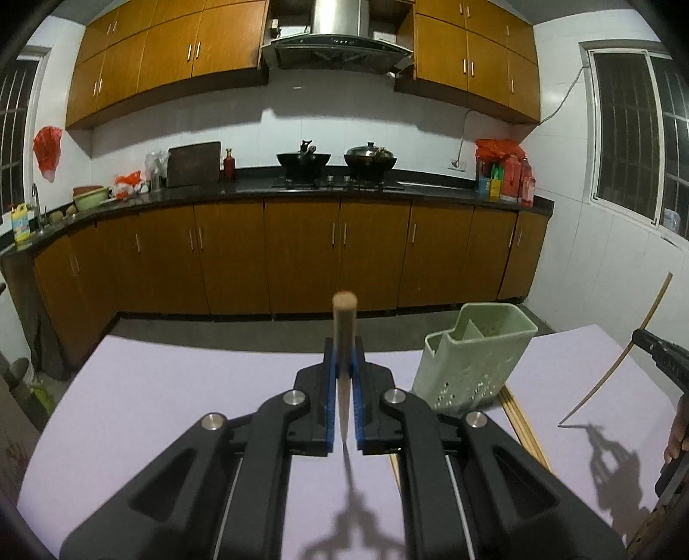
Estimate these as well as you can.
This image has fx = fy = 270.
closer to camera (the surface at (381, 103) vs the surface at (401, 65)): the surface at (401, 65)
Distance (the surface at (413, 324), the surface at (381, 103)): 1.54 m
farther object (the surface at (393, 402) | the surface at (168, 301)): the surface at (168, 301)
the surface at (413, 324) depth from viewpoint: 1.59 m
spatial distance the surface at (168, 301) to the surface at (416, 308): 1.61 m
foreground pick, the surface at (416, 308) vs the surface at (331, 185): the surface at (331, 185)
